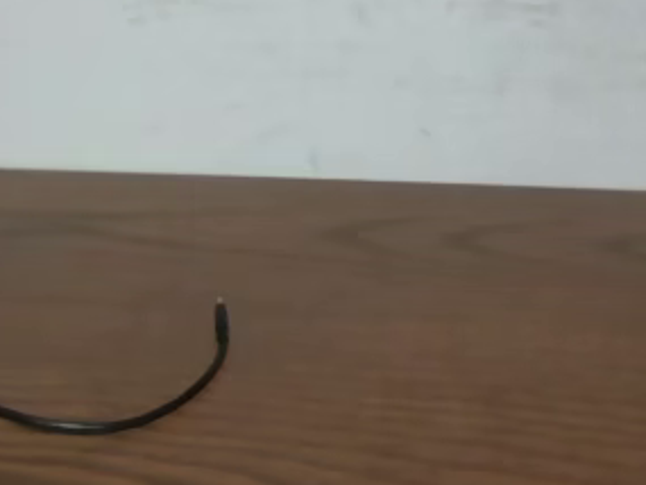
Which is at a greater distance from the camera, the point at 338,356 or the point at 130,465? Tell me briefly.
the point at 338,356
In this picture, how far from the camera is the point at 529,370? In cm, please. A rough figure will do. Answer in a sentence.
It's about 39cm away.
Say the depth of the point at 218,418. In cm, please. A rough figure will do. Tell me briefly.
Depth: 36cm.
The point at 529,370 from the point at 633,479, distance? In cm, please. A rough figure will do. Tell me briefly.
roughly 9cm
